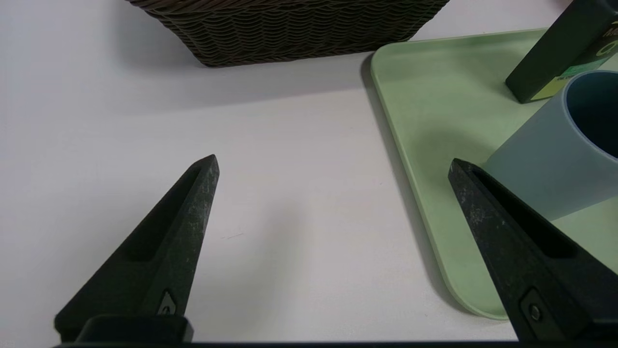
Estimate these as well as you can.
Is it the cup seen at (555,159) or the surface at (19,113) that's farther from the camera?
The surface at (19,113).
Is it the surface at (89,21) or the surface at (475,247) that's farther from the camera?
The surface at (89,21).
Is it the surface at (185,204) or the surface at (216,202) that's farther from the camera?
The surface at (216,202).
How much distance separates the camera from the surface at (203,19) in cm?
23.9 centimetres.
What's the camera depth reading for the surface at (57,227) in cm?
24.0 centimetres.
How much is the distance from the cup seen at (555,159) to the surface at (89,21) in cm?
45.4 centimetres.
